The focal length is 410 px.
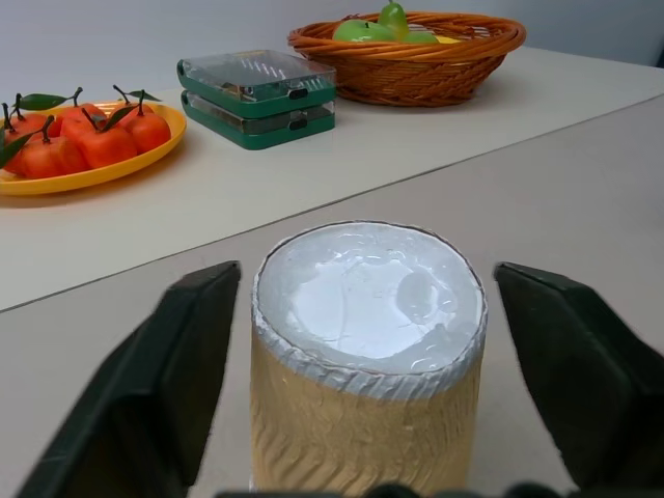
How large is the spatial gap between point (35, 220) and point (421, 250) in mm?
283

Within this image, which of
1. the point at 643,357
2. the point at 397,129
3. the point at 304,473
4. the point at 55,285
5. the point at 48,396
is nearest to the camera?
the point at 643,357

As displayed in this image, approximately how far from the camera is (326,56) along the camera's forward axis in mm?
425

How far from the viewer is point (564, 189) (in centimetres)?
29.4

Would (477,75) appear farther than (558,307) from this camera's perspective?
Yes

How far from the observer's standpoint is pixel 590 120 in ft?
1.38

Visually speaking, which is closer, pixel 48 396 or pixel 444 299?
pixel 444 299

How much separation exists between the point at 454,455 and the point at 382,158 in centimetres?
28.5

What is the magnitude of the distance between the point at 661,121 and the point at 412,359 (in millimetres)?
500

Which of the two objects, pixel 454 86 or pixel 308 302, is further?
pixel 454 86

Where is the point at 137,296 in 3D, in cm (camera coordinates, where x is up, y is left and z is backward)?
(-2.3, 9.8, -20.6)

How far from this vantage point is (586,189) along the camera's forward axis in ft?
0.96

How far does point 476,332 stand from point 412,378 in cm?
1.6

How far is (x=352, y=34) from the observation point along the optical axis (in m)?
0.44

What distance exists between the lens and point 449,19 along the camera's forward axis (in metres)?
0.57

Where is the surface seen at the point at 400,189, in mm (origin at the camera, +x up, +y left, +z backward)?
(46, -51, -298)

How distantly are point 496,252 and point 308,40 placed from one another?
31.8 cm

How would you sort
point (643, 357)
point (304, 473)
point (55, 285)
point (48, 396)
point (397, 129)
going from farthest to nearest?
point (397, 129) > point (55, 285) > point (48, 396) > point (304, 473) > point (643, 357)

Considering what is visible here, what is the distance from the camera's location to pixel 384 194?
29.1 cm

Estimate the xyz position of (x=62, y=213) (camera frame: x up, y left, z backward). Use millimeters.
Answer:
(27, 186, -280)

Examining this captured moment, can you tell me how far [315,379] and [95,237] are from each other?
0.769 feet

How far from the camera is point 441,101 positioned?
1.466 ft

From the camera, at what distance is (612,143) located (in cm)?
36.7
